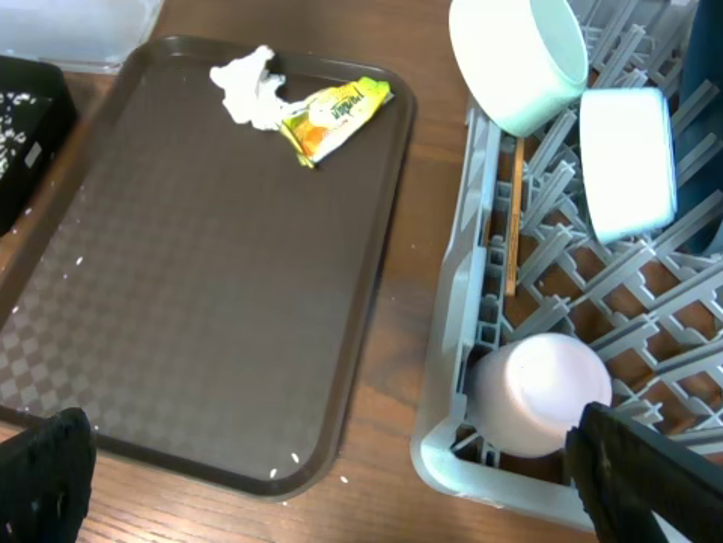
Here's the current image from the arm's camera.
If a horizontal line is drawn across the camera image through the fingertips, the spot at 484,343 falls above it.
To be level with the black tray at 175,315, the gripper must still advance 27.0cm.
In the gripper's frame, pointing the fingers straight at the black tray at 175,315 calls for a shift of 12.2cm left and 12.7cm down.
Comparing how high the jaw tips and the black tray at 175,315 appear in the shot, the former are lower.
